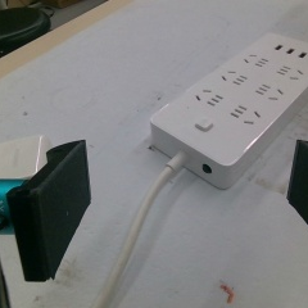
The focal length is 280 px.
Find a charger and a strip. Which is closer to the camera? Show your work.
Charger: at (22, 154), depth ≈ 22.6 cm
Strip: at (248, 96), depth ≈ 25.8 cm
Compare the depths: 22.6 < 25.8
Closer: charger
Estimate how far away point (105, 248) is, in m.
0.198
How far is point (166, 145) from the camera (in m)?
0.243
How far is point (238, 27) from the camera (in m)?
0.421
